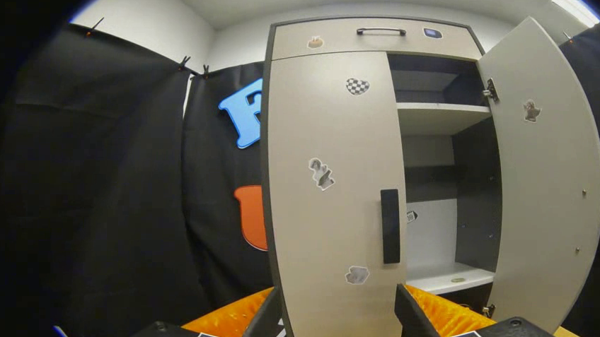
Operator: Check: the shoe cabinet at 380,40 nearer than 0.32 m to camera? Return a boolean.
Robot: False
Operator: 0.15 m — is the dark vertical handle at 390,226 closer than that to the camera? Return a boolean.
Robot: False
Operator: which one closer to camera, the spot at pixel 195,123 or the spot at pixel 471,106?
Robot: The nearer one is the spot at pixel 471,106.
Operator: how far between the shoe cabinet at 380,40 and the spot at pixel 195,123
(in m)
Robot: Straight line: 0.858 m.
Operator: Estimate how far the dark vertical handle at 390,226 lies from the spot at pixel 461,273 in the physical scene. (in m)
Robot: Estimated: 0.314 m.
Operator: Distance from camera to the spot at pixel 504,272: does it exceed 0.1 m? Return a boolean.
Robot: True
